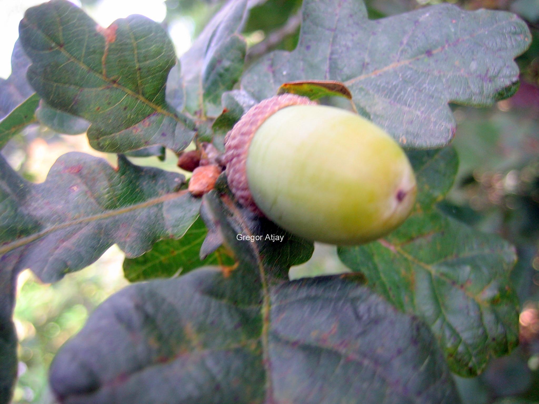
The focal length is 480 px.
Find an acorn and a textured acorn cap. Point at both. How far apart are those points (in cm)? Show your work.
Acorn: at (319, 171), depth ≈ 5.6 cm
Textured acorn cap: at (243, 143), depth ≈ 6.9 cm
Offset across the image ≈ 1.1 cm
Depth offset = 6.9 − 5.6 = 1.3 cm
Total distance = √(offset across the image² + depth offset²) = √(1.1² + 1.3²) = 1.7 cm
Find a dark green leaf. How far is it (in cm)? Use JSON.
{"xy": [445, 272], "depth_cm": 9.2}
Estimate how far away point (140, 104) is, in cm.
7.6
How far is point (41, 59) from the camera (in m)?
0.069
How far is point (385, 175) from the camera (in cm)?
5.5
